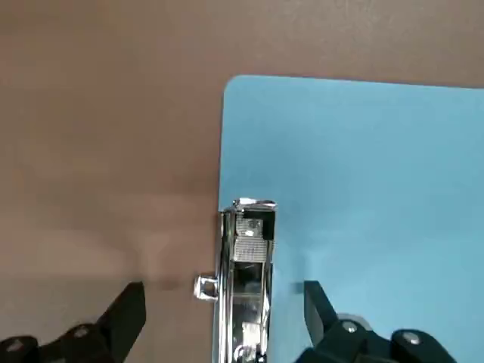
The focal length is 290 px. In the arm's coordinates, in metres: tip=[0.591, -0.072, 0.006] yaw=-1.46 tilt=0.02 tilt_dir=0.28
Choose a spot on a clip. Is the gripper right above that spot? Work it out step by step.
Clip: at (248, 275)
Where the gripper would land: (226, 285)
Offset right in the picture ≈ 0.011 m
Offset up in the picture ≈ 0.009 m
Picture right, in the arm's axes = (cos(yaw), sin(yaw)) = (cos(-1.46), sin(-1.46)) = (0.111, -0.994)
Picture up, in the arm's axes = (-sin(yaw), cos(yaw)) = (0.994, 0.111)
Move = offset right * picture right + offset up * picture up = 0.011 * (0.111, -0.994) + 0.009 * (0.994, 0.111) = (0.010, -0.010) m
New position = tip + move = (0.591, -0.072) + (0.010, -0.010) = (0.601, -0.082) m
Distance to move = sqrt(0.010^2 + (-0.010)^2) = 0.014 m
Lined up (within 0.02 m)? 0.014 < 0.02, so yes
